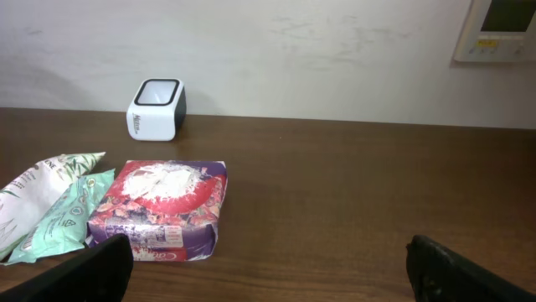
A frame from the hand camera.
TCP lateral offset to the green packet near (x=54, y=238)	21.4 cm to the left.
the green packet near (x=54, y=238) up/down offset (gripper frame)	12.3 cm down.
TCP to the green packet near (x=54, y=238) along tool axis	13.7 cm.
